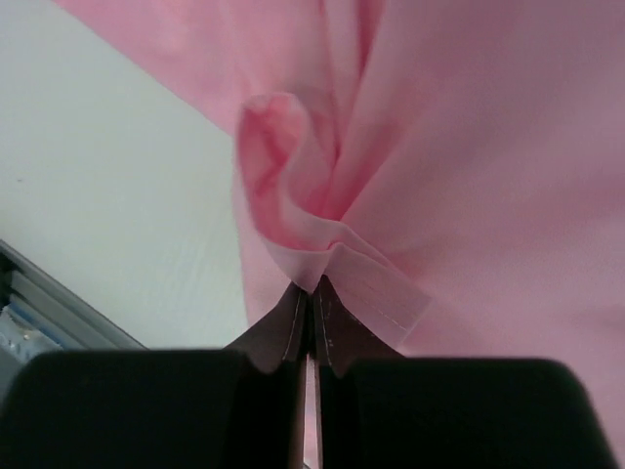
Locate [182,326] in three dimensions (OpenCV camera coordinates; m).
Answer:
(-0.096, 0.064, 0.277)

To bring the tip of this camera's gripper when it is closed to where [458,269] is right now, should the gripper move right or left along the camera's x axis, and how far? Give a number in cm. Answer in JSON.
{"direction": "right", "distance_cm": 7.2}

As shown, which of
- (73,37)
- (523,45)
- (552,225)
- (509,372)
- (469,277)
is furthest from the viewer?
(73,37)

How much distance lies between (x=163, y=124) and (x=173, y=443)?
0.716 ft

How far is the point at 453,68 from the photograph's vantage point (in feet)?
0.50

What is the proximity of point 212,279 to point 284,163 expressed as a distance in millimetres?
104

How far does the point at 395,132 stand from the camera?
169 millimetres

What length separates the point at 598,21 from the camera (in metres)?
0.13

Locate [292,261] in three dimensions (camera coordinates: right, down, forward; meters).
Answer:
(-0.008, 0.008, 0.145)

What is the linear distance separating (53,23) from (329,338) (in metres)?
0.25

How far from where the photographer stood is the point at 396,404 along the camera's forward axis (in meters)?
0.03

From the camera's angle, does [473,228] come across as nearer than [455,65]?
No

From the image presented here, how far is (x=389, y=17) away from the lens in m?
0.15

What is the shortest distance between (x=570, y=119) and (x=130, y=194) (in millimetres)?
241

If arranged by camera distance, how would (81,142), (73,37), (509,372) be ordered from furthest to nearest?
(81,142) → (73,37) → (509,372)

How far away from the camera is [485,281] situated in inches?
7.19

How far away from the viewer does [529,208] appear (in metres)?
0.16

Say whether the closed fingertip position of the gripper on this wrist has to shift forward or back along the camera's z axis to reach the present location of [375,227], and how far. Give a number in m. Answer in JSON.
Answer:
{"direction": "forward", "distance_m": 0.036}

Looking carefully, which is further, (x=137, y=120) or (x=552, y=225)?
(x=137, y=120)

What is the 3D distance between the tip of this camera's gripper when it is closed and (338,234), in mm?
39

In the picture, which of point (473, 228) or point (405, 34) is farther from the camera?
point (473, 228)

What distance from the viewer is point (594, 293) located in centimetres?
16.7

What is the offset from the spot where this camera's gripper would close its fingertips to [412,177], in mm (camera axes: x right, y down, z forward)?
(46, -46, 23)

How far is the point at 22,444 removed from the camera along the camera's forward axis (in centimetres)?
2.9

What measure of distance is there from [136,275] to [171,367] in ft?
0.88

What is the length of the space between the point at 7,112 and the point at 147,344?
19.0cm

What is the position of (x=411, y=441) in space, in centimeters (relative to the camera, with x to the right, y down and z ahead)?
(0.7, 1.5, 2.8)
